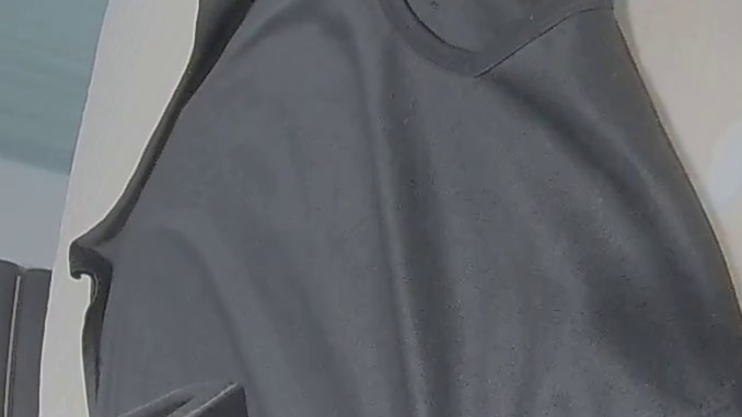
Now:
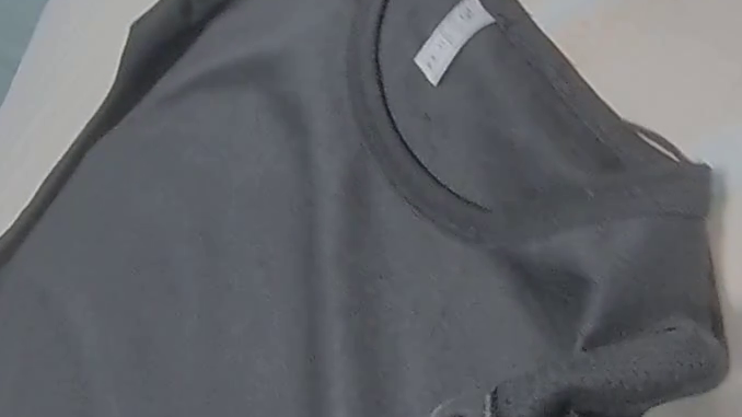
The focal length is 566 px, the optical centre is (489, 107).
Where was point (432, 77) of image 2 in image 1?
out of view
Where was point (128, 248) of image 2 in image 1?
[229, 166]
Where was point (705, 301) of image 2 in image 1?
[607, 63]
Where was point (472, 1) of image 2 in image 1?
out of view
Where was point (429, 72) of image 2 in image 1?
out of view
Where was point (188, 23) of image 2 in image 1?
out of view
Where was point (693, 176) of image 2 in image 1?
out of view
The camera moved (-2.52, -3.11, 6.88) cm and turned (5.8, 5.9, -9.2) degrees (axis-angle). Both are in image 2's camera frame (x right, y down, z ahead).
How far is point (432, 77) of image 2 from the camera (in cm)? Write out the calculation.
In image 1: out of view, so can't triangulate
Depth by eye ≈ 19.0 cm
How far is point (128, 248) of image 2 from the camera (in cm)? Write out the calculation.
In image 1: (229, 166)
Lens distortion: too large to triangulate
Depth by eye ≈ 26.2 cm
